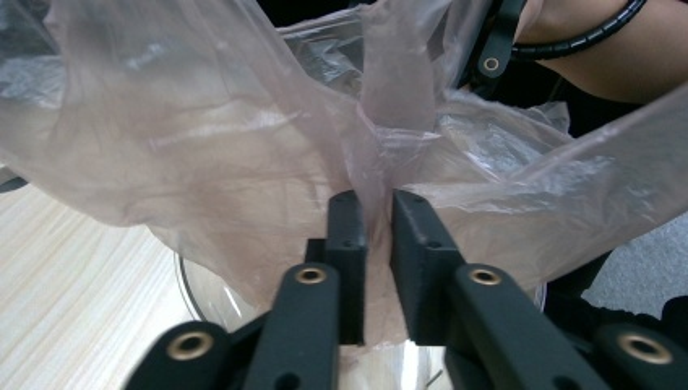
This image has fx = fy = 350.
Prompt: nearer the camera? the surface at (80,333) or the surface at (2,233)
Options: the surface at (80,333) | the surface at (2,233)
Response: the surface at (80,333)

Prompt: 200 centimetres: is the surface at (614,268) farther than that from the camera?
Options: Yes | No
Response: No

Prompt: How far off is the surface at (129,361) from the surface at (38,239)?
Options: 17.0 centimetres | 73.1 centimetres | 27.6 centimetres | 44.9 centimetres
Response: 17.0 centimetres

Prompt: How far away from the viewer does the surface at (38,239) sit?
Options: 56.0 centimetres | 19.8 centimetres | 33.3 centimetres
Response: 33.3 centimetres

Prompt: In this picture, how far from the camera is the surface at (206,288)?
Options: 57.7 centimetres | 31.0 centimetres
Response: 31.0 centimetres

